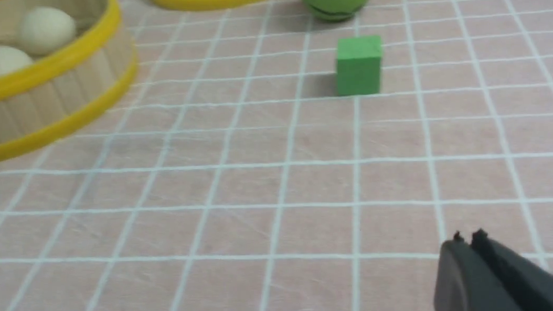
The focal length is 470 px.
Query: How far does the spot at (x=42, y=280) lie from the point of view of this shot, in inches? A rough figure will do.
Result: 11
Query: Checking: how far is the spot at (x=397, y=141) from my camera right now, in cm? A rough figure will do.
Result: 34
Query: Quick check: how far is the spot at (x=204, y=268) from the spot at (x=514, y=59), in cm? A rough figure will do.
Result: 30
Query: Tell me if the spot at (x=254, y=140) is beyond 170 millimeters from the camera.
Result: Yep
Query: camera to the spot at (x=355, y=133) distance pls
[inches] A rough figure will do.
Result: 14
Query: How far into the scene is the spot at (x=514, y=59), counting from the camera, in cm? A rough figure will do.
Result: 39
